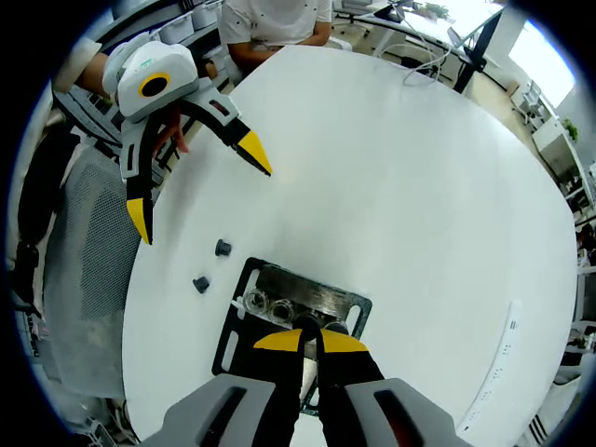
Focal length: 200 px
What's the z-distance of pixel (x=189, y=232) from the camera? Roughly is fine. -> 9 inches
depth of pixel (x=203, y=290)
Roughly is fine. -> 7 inches
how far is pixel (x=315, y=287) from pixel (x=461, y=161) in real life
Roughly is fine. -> 12 inches
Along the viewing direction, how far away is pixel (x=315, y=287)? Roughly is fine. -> 6 inches
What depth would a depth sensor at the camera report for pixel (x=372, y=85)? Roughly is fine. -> 11 inches
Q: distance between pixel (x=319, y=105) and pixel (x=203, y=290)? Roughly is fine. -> 12 inches
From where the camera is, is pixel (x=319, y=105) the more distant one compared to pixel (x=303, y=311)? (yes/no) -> yes
